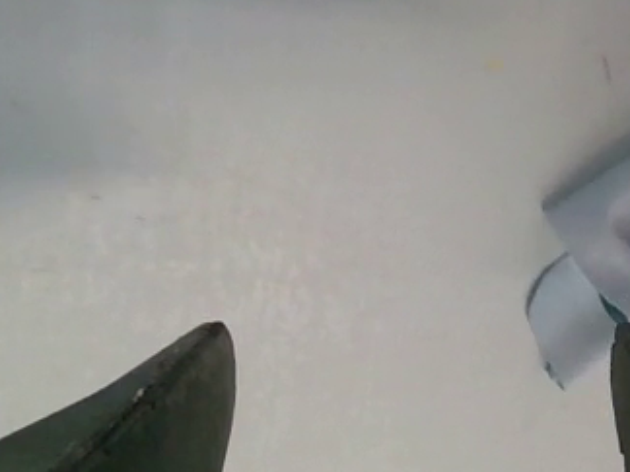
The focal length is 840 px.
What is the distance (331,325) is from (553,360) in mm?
94

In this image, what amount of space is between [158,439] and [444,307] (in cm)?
14.3

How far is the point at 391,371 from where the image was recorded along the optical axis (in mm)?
242

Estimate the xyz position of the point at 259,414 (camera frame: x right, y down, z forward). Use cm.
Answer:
(-1.4, 4.7, 22.5)

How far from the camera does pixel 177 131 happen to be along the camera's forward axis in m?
0.18

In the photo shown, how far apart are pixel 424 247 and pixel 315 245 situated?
34 millimetres

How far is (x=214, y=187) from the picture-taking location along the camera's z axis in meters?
0.19

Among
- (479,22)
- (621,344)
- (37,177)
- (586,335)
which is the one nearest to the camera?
(621,344)

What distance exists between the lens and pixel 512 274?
248 millimetres

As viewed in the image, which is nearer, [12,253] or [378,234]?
[12,253]

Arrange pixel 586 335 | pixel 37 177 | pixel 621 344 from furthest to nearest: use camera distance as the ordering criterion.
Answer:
pixel 586 335
pixel 37 177
pixel 621 344

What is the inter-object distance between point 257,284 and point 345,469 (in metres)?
0.07

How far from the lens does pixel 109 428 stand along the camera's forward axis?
10.0 centimetres

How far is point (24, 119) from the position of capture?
0.549ft

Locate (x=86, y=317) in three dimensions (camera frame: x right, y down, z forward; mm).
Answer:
(-49, 18, 190)

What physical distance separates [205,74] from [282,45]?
1.8cm

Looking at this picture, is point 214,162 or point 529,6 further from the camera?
point 529,6

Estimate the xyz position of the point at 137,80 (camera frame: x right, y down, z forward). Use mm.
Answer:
(-35, -31, 174)

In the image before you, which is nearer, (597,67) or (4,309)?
(4,309)

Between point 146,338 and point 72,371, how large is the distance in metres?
0.02

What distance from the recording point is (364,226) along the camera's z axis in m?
0.21

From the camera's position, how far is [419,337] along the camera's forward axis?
0.24m

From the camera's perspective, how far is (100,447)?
0.09 m
